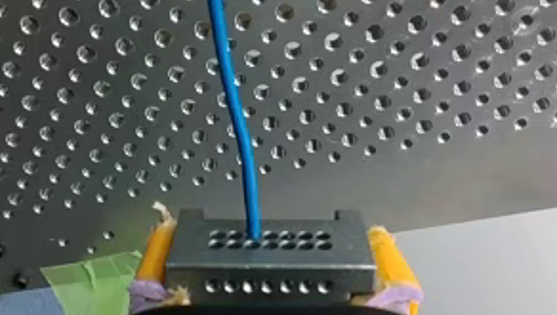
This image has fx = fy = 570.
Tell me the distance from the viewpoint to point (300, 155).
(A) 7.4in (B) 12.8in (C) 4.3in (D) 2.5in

B

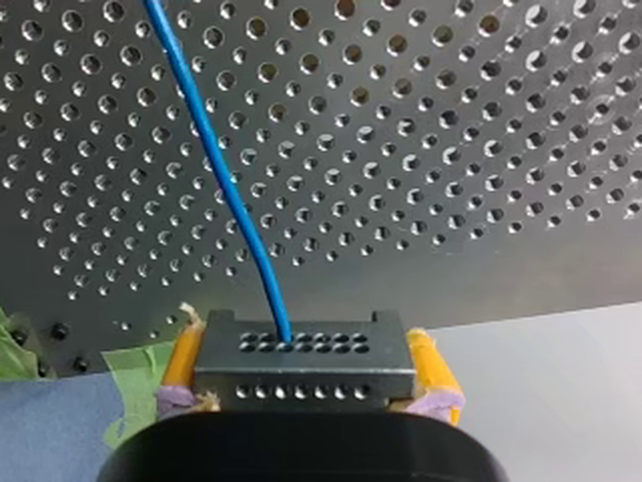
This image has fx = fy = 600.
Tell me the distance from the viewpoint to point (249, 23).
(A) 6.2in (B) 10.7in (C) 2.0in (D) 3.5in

B

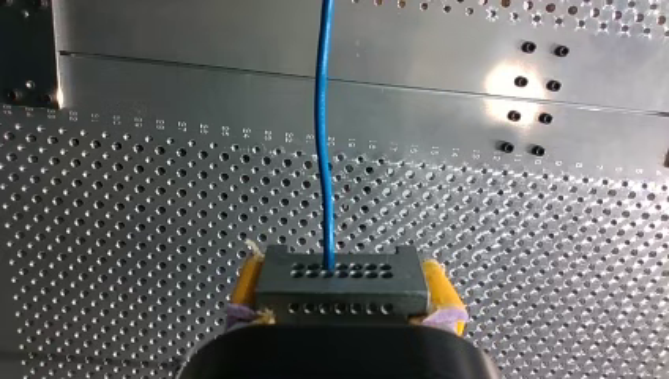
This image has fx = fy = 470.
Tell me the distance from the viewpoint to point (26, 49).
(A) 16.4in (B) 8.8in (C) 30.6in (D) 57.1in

A

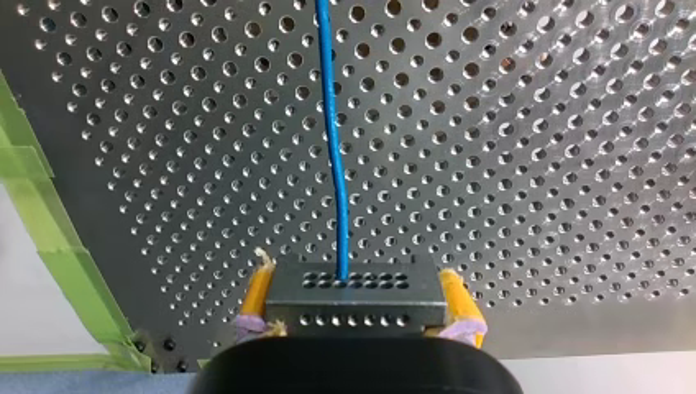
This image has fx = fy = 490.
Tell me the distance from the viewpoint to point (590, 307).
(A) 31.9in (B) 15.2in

B

